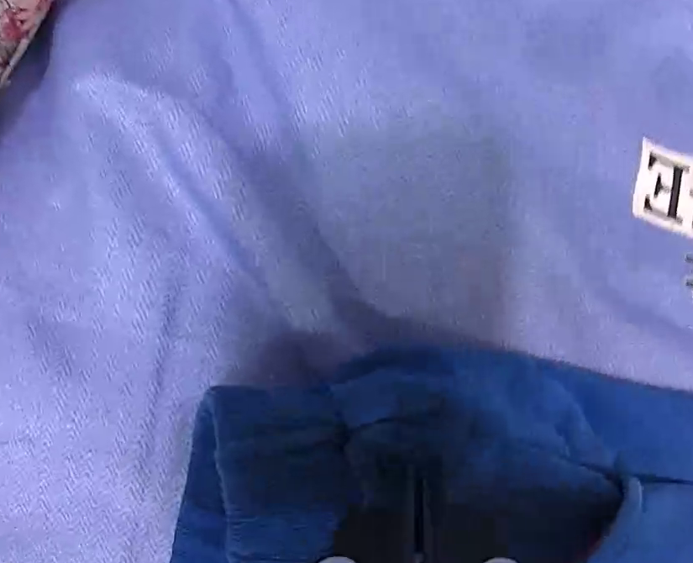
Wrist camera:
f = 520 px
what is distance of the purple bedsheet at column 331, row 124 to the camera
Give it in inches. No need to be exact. roughly 7 inches
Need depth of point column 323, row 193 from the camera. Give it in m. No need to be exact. roughly 0.18 metres
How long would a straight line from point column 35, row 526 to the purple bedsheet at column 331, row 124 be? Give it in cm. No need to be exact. roughly 18 centimetres
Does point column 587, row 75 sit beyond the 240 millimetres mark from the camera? no
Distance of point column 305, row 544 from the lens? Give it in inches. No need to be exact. roughly 5 inches
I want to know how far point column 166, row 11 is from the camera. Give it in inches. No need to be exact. roughly 8 inches
